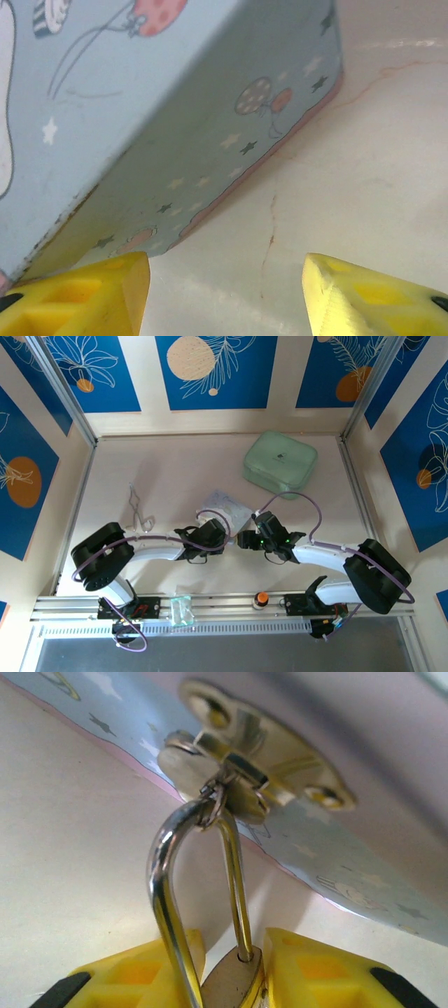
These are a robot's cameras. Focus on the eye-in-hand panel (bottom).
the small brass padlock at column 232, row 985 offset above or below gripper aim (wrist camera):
Down 3 millimetres.
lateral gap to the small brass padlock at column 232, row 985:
Right 1 millimetre.
